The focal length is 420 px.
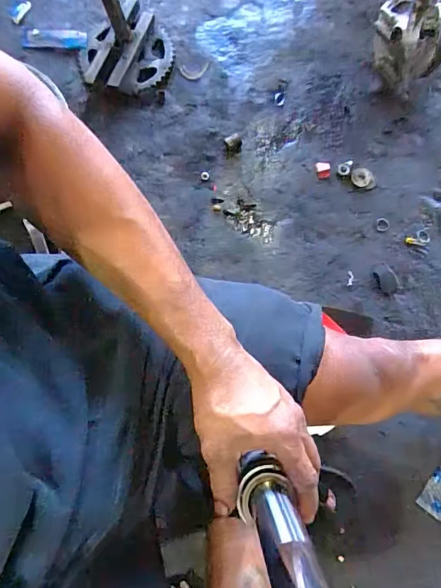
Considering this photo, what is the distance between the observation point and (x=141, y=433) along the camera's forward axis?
0.36 metres

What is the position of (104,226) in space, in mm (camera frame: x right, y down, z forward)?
(-79, -46, 306)

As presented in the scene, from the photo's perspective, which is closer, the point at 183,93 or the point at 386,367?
the point at 386,367

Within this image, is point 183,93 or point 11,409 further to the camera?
point 183,93

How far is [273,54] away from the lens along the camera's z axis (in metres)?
0.82

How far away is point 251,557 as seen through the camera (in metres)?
0.44

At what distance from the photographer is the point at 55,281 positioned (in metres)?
0.37

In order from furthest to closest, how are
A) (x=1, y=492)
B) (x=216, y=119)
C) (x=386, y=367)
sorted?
(x=216, y=119)
(x=386, y=367)
(x=1, y=492)

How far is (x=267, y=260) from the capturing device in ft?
2.38

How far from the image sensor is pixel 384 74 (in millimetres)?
759

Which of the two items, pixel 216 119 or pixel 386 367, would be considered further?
pixel 216 119

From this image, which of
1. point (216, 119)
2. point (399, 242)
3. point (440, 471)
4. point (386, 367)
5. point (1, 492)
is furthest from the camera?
point (216, 119)

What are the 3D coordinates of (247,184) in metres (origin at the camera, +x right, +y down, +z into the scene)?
(0.050, -0.194, 0.756)

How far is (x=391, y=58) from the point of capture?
73.8cm

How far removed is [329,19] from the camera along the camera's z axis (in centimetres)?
82.9

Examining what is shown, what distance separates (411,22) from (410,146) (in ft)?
0.64

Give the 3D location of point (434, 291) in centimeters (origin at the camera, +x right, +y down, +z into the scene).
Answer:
(36.1, -0.5, 67.9)

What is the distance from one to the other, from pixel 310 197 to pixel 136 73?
39.2 cm

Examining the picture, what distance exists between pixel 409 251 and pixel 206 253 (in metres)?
0.35

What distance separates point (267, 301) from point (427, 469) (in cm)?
40.2

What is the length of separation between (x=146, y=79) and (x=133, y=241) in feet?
2.00

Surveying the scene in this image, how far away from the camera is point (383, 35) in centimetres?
74.7

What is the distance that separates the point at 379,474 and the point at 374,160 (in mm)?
537
